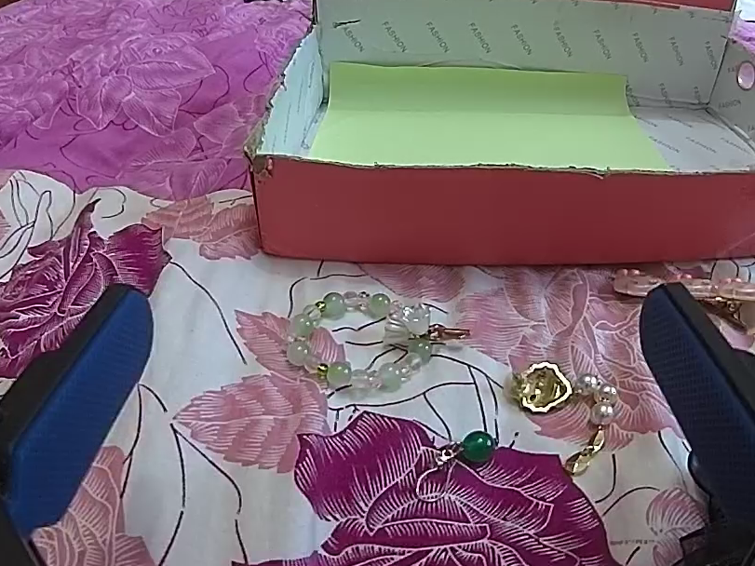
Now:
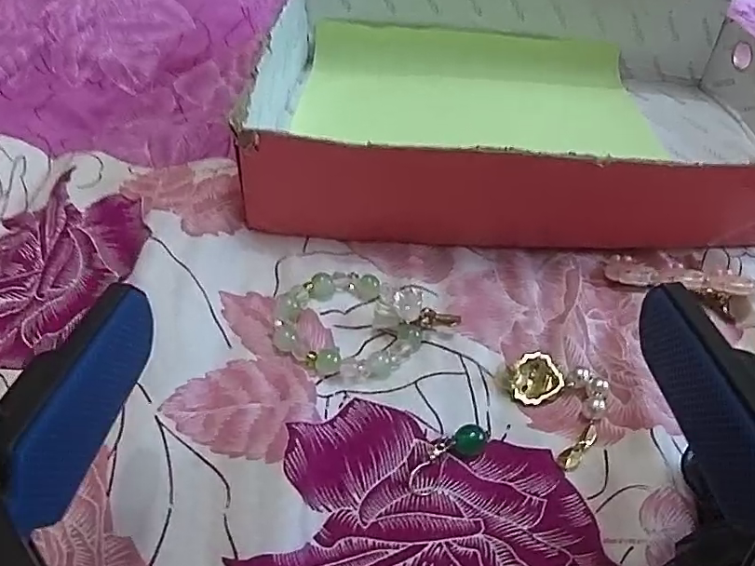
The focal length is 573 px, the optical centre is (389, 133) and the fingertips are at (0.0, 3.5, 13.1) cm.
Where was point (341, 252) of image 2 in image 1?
[353, 274]
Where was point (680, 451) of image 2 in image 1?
[687, 453]
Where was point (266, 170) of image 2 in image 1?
[280, 195]
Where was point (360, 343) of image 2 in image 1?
[371, 358]
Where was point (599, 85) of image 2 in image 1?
[607, 113]
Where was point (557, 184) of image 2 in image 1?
[559, 198]
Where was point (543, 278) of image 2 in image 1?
[550, 294]
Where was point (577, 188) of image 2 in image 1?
[580, 201]
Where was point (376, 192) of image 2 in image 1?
[385, 212]
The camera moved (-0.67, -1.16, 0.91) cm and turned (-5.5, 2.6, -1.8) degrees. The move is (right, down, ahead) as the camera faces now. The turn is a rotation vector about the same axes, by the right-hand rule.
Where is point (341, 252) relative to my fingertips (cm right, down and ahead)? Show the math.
In image 1: (353, 274)
Lens distortion: small
Corrected for the turn = (353, 274) rotated by (5.5, -2.6, 1.8) degrees = (324, 216)
Disparity in y = 216 − 252 = -36 px
Pixels from centre = 216 − 133 = 83 px
Depth = (focal length × move down − pixels from centre × move ahead) ÷ disparity = (573 × (-1.16) − 83 × 0.91) ÷ (-36) = (-664.68 − 75.53) ÷ (-36) = -740.21 ÷ (-36) = 20.6 cm
Right of the camera = (x − centre x) × depth ÷ focal length = (341 − 389) × 20.6 ÷ 573 = -1.7 cm
Down from the camera = (y − centre y) × depth ÷ focal length = (252 − 133) × 20.6 ÷ 573 = 4.3 cm
Offset = (right, down, depth) − fingertips = (-1.7, 4.3, 20.6) − (0.0, 3.5, 13.1) = (-1.7, 0.8, 7.5) cm
Between the fingers? no
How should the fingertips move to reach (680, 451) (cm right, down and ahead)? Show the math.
In image 1: (687, 453)
Lens distortion: large, but it mostly cancels out here
Corrected for the turn = (687, 453) rotated by (5.5, -2.6, 1.8) degrees = (633, 387)
Disparity in y = 387 − 451 = -64 px
Pixels from centre = 387 − 133 = 254 px
Depth = (focal length × move down − pixels from centre × move ahead) ÷ disparity = (573 × (-1.16) − 254 × 0.91) ÷ (-64) = (-664.68 − 231.14) ÷ (-64) = -895.82 ÷ (-64) = 14.0 cm
Right of the camera ≈ 9.0 cm
Down from the camera ≈ 9.8 cm
Offset = (right, down, depth) − fingertips = (9.0, 9.8, 14.0) − (0.0, 3.5, 13.1) = (9.0, 6.3, 0.9) cm
Between the fingers? no
